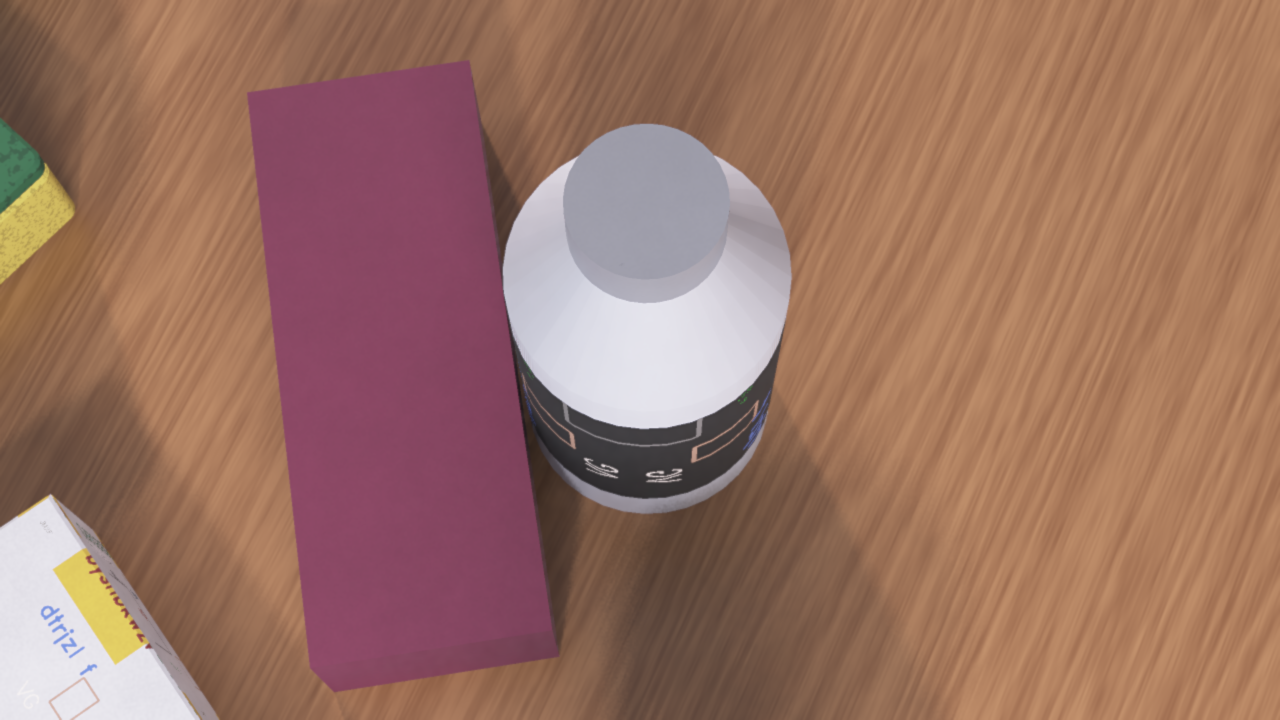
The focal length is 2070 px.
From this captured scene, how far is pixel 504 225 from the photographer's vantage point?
1.650ft

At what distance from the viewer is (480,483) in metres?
0.448

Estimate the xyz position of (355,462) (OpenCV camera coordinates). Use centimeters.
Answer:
(-6.2, 2.2, 45.0)

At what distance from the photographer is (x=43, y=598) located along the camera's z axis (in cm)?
43.7

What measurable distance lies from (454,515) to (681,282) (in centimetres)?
10.0

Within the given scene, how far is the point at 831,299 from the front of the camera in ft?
1.630

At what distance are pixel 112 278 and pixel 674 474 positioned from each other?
0.496ft

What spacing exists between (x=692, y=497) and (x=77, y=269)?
0.160 meters

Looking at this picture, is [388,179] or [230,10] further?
[230,10]

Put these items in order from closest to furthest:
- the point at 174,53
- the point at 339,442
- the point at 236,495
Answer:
the point at 339,442
the point at 236,495
the point at 174,53

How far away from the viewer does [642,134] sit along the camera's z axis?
37.5cm

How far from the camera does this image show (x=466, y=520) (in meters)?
0.445

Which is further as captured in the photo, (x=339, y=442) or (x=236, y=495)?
(x=236, y=495)

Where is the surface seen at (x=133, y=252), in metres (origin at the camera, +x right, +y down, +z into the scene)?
(-0.123, -0.026, 0.502)

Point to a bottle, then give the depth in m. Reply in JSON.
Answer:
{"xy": [647, 318], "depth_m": 0.384}

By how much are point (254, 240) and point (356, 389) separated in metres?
0.067

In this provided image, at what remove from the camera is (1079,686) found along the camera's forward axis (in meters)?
0.469

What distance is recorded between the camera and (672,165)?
0.373m
